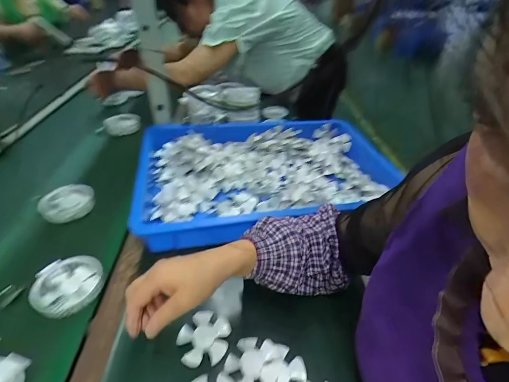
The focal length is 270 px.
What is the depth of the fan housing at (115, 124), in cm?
84.8
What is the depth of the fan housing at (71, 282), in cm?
42.9
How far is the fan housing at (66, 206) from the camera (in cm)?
57.0
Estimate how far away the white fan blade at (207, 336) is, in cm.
38.5
